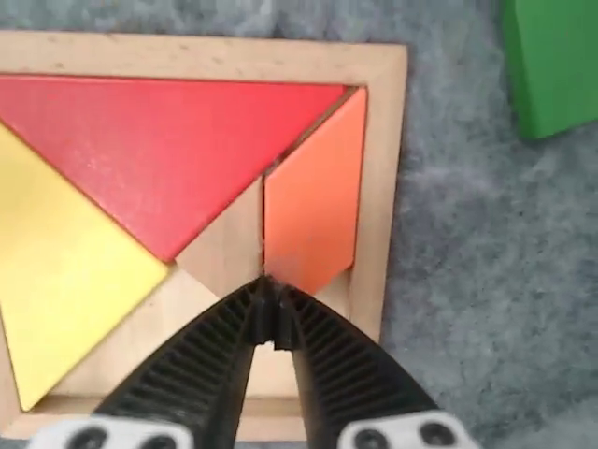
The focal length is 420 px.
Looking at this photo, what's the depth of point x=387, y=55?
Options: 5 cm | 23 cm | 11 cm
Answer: 11 cm
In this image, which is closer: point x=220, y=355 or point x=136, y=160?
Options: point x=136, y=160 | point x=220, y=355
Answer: point x=220, y=355
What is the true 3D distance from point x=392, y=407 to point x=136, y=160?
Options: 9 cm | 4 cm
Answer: 9 cm
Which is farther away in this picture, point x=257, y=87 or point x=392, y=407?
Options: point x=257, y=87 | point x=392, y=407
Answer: point x=257, y=87
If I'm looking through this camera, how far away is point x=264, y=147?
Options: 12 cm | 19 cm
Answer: 12 cm
